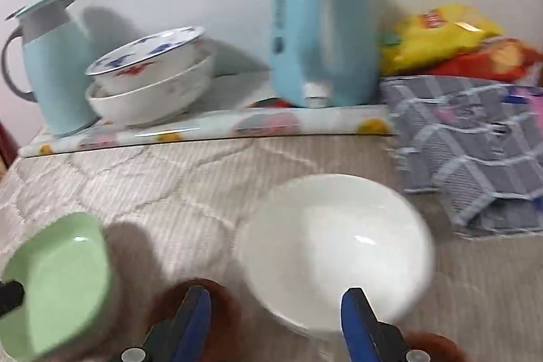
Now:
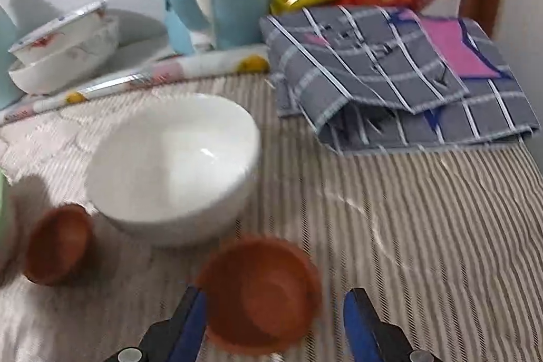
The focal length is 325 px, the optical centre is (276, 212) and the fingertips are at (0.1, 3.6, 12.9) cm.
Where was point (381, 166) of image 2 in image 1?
[497, 250]
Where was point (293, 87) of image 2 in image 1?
[432, 169]
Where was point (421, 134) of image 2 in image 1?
[528, 218]
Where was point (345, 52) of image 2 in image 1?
[470, 131]
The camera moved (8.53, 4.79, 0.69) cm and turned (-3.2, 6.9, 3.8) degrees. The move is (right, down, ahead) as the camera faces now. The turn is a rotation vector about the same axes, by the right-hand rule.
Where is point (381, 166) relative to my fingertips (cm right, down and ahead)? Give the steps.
Same point in image 1: (497, 250)
Lens distortion: too large to triangulate
Depth by eye ≈ 25.9 cm
Right of the camera ≈ 8.8 cm
Down from the camera ≈ -3.8 cm
From the fingertips = (right, down, depth) - fingertips = (8.8, -3.8, 25.9) - (0.1, 3.6, 12.9) = (8.7, -7.4, 13.0) cm
Between the fingers? no
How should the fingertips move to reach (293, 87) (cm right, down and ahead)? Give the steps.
Same point in image 1: (432, 169)
Lens distortion: too large to triangulate
Depth by eye ≈ 26.4 cm
Right of the camera ≈ 1.5 cm
Down from the camera ≈ -10.7 cm
From the fingertips = (right, down, depth) - fingertips = (1.5, -10.7, 26.4) - (0.1, 3.6, 12.9) = (1.4, -14.3, 13.5) cm
Between the fingers? no
